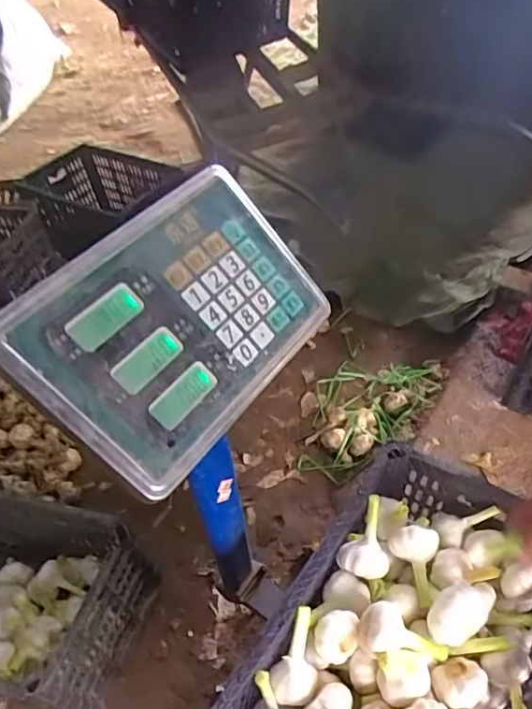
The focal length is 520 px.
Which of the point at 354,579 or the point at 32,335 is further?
the point at 354,579

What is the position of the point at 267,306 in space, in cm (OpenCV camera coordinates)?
(0.6, -2.9, 45.7)

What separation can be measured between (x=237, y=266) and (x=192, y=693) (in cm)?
76.5

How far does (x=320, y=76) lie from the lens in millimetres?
1915

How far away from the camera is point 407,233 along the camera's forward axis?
6.948 feet

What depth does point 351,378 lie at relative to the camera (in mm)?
1339

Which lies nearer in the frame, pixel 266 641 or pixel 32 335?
pixel 32 335

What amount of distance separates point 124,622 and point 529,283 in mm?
1337

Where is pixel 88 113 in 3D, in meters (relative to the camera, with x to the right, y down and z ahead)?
(-0.698, -0.910, 2.622)

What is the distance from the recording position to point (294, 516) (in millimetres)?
1061

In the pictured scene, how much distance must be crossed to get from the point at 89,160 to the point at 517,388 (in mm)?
1462

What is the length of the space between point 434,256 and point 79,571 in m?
1.721

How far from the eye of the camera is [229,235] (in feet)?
1.524

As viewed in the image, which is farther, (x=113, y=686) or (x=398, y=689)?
(x=113, y=686)

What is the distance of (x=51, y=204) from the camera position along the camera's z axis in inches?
70.85

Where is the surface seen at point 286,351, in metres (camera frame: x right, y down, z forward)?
(0.021, 0.006, 0.453)

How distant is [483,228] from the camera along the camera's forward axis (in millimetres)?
2196

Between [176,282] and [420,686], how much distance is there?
45.8 centimetres

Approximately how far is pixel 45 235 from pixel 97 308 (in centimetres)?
141.7

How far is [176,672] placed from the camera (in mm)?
852

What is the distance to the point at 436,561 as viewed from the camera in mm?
583

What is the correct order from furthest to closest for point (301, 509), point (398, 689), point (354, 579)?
point (301, 509)
point (354, 579)
point (398, 689)

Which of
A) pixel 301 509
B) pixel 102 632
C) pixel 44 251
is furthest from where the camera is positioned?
pixel 44 251
